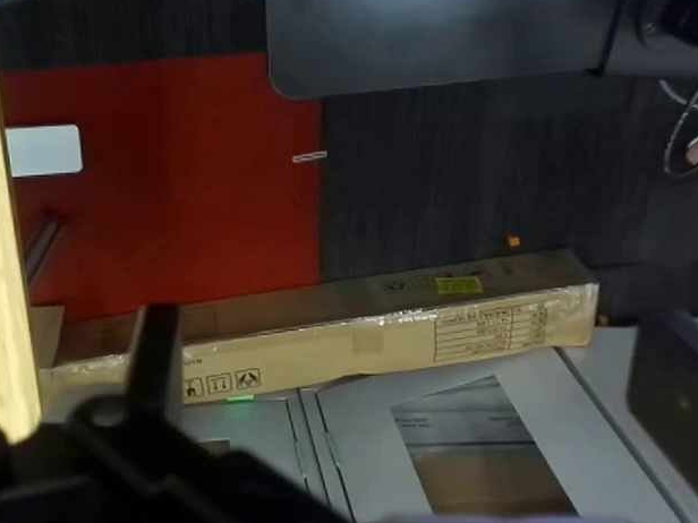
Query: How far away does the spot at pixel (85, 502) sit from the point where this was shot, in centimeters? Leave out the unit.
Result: 11.0
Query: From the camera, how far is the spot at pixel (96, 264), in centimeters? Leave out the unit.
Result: 146.0
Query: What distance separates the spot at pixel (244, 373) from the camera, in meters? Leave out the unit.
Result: 1.473
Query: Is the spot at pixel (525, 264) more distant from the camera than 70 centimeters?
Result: Yes
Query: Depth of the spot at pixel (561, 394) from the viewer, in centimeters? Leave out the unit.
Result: 151.6
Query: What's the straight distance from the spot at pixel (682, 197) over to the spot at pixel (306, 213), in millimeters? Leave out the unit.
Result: 731
